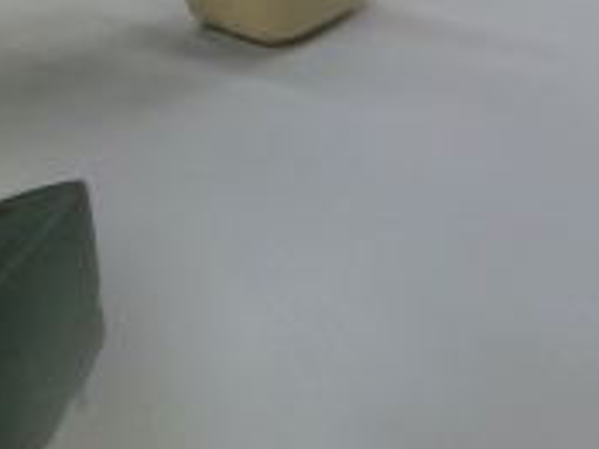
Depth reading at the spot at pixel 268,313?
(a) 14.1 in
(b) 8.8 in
(b) 8.8 in
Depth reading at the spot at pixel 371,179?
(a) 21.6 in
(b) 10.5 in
(b) 10.5 in
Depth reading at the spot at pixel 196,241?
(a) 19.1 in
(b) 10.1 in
(b) 10.1 in
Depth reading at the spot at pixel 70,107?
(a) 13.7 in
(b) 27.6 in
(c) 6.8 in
(a) 13.7 in
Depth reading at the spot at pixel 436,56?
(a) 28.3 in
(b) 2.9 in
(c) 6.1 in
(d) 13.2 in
(d) 13.2 in
